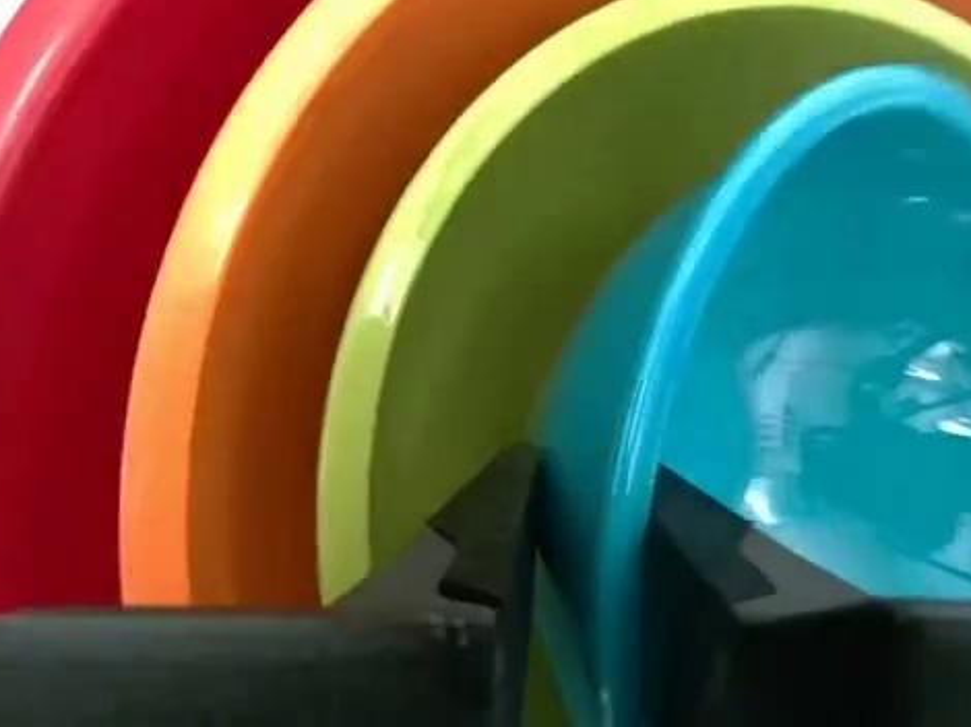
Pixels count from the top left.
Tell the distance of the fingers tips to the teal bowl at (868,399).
0.070 metres
